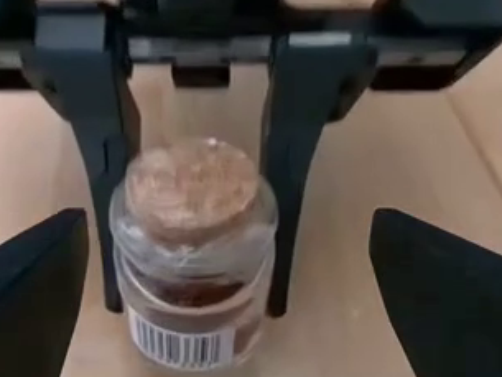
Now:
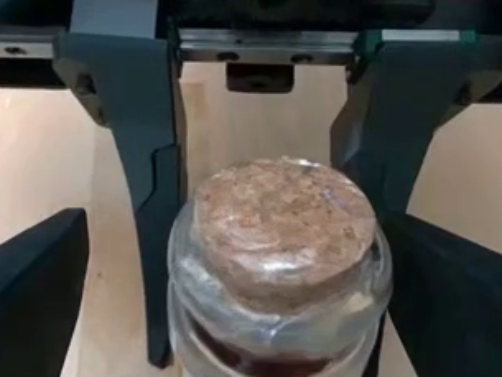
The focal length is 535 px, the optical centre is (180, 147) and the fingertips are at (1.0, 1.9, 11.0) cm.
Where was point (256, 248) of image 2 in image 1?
[169, 205]
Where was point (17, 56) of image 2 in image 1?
out of view
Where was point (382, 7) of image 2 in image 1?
[283, 19]
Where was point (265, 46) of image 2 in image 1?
[198, 51]
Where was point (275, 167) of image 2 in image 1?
[189, 146]
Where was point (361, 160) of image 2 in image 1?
[271, 140]
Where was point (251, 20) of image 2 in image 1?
[181, 31]
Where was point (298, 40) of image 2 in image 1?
[225, 44]
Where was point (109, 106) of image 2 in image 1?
[68, 104]
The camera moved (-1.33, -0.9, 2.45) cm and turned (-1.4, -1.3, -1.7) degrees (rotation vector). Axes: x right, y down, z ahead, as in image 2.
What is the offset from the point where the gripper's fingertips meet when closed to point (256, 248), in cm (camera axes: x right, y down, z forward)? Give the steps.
Match in image 1: (169, 205)
Lens distortion: small
With the camera's turn undone = (169, 205) rotated by (1.4, 1.3, 1.7) degrees = (180, 192)
Parallax in x = 180 - 256 = -76 px
Pixels from centre = 180 - 180 = 0 px
Depth = (focal length * move right - pixels from centre * move ahead) / parallax = (535 * (-1.33) - 0 * 2.45) / (-76) = (-711.55 - 0) / (-76) = -711.55 / (-76) = 9.4 cm
Right of the camera = (x - centre x) * depth / focal length = (256 - 180) * 9.4 / 535 = 1.3 cm
Down from the camera = (y - centre y) * depth / focal length = (248 - 147) * 9.4 / 535 = 1.8 cm
From the fingertips = (right, down, depth) - fingertips = (1.3, 1.8, 9.4) - (1.0, 1.9, 11.0) = (0.3, -0.1, -1.6) cm
Is that point where the fingertips would close? yes
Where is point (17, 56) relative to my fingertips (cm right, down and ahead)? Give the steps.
Match in image 1: out of view, so can't triangulate
Depth ~ 14.9 cm
Right of the camera = (x - centre x) * depth / focal length = (17 - 180) * 14.9 / 535 = -4.5 cm
Down from the camera = (y - centre y) * depth / focal length = (56 - 147) * 14.9 / 535 = -2.5 cm
From the fingertips = (right, down, depth) - fingertips = (-4.5, -2.5, 14.9) - (1.0, 1.9, 11.0) = (-5.5, -4.4, 3.9) cm
Is that point where the fingertips would close? no
